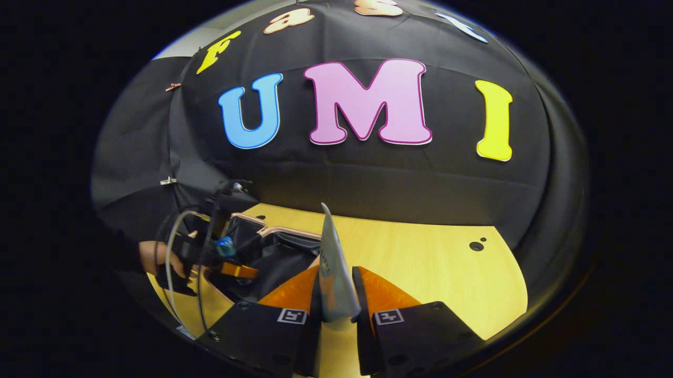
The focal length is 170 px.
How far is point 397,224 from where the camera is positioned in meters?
0.609

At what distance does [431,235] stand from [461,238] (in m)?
0.120

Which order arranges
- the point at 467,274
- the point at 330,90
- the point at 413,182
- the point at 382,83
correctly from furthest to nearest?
the point at 413,182, the point at 330,90, the point at 382,83, the point at 467,274

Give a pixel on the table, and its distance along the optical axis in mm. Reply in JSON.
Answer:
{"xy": [431, 273], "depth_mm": 345}

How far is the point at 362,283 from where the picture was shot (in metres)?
0.103

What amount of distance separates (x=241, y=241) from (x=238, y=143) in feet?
1.402

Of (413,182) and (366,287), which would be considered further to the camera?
(413,182)

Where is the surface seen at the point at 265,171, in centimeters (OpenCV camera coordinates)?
(-30.0, -10.7, 64.6)

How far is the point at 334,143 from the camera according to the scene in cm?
50.4

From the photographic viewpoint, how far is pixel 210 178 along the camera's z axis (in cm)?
61.7

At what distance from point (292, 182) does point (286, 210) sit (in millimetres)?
177

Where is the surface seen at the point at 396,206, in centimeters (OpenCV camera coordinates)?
(21.1, 5.2, 57.6)

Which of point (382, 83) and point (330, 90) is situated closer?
point (382, 83)

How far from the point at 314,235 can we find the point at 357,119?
1.318ft

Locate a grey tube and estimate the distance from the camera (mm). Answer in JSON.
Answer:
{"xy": [334, 273], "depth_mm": 98}

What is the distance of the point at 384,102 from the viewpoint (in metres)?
0.393

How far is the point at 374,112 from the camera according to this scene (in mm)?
419

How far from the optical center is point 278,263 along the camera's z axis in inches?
16.57

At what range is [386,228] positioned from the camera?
1.927ft
